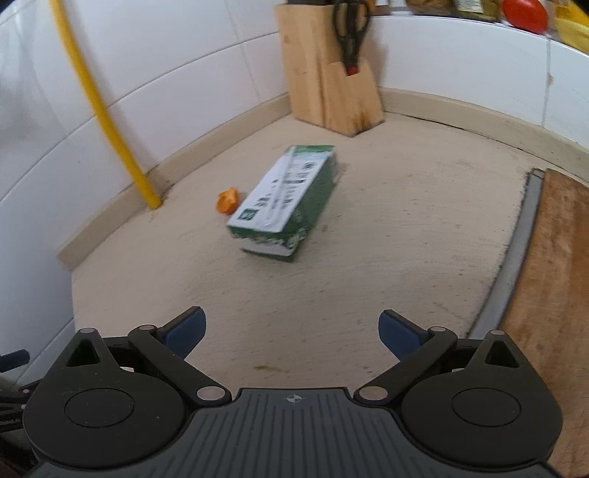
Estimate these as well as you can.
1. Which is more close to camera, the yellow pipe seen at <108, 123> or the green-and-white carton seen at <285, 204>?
green-and-white carton
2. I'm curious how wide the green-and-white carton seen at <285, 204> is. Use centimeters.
6.6
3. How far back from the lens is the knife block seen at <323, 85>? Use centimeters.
33.4
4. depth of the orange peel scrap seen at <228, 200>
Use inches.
11.7
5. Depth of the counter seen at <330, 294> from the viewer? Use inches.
7.9
